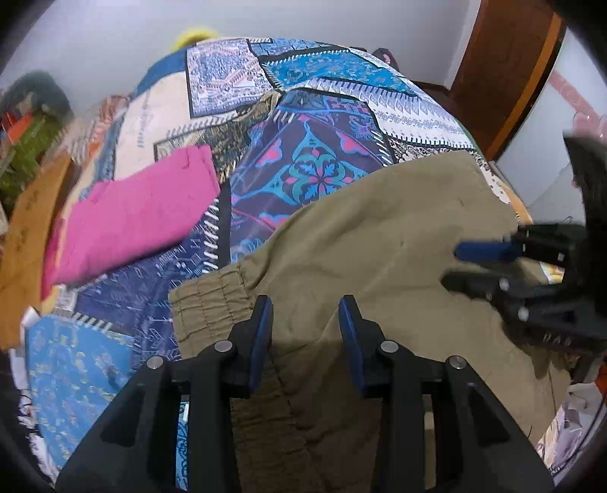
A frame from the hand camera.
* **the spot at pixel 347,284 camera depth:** 14.3 cm
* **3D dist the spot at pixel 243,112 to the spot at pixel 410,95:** 30.1 cm
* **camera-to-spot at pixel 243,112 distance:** 35.8 cm
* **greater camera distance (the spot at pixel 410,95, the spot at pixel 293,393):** The spot at pixel 410,95
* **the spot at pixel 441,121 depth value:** 32.3 cm
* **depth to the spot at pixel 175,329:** 10.7 cm
